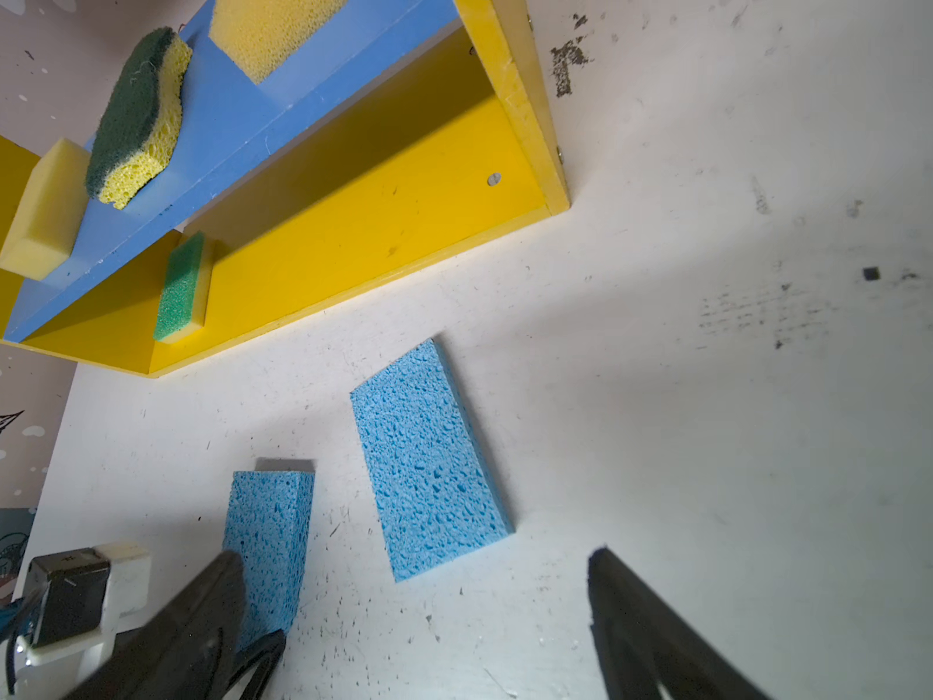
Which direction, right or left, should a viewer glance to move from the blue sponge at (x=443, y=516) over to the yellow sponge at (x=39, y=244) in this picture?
Left
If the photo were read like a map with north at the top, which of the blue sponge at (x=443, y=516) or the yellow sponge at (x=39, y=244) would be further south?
The blue sponge
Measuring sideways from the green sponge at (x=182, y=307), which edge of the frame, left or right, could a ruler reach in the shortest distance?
Left
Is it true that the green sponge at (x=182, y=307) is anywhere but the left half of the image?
No
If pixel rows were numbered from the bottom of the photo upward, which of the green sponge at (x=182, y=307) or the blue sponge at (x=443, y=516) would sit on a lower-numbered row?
The blue sponge
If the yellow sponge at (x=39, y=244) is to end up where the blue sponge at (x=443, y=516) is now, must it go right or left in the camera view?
Right
